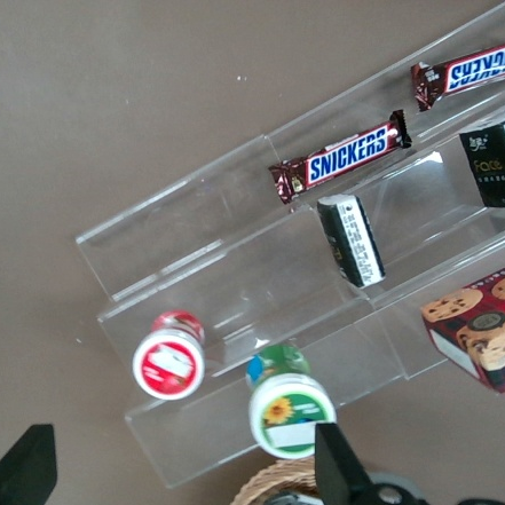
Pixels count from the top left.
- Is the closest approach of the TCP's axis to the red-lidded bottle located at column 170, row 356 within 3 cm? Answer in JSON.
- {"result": false}
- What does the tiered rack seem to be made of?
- Clear plastic
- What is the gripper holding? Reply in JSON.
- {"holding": null}
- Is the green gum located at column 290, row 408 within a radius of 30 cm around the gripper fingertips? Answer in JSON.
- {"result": true}
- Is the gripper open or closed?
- The gripper is open.
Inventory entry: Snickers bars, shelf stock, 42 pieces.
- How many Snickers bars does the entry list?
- 42 pieces
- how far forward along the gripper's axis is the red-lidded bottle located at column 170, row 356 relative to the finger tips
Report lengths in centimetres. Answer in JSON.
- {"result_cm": 18}
